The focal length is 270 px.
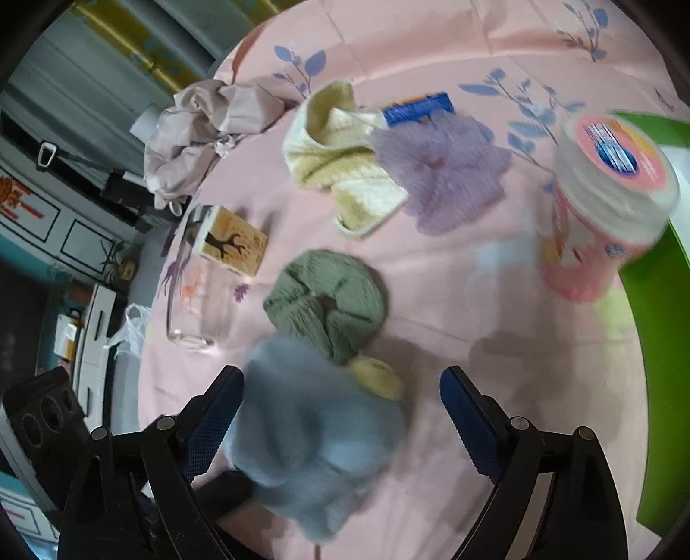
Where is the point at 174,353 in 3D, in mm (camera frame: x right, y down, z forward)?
(-221, 77, 295)

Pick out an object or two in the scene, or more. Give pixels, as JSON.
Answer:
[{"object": "blue plush toy", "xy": [315, 448]}]

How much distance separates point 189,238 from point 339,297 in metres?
0.232

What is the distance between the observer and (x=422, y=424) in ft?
0.475

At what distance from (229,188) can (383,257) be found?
31.8 cm

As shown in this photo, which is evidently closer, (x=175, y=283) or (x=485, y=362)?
(x=485, y=362)

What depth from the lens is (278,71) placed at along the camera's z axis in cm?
37.4

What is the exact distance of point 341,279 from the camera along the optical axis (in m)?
0.193

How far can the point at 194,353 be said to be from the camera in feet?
0.908

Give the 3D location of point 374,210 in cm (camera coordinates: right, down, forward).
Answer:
(2.7, -7.2, 21.9)

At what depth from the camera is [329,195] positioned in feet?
0.856

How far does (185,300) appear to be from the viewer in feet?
1.065

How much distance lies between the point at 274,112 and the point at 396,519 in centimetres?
58.1

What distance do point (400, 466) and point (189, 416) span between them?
0.130 m

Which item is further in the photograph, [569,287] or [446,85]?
[446,85]

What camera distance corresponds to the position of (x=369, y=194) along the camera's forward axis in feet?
0.715

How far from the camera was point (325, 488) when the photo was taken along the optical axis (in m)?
0.104

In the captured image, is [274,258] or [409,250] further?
[274,258]
